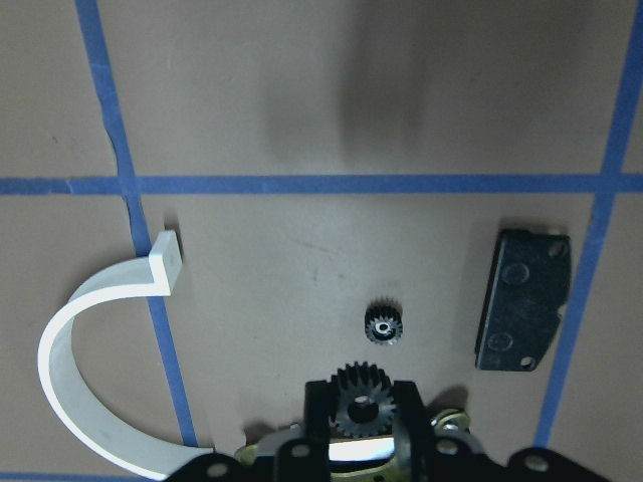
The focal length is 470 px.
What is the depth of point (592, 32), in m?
0.198
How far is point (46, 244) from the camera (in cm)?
26.1
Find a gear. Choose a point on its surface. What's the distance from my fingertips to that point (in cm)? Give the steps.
Where the fingertips would meet: at (360, 409), depth: about 16.0 cm
Gear: at (365, 409), depth: about 14.2 cm
Forward = object depth - fingertip depth = 14.2 - 16.0 = -1.8 cm
Right of the fingertips: about 0.0 cm
Down from the fingertips: about -0.7 cm
Distance = sqrt(forward^2 + right^2 + down^2) = sqrt((-1.8)^2 + 0.0^2 + (-0.7)^2) = 1.9 cm
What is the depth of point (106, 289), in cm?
24.1
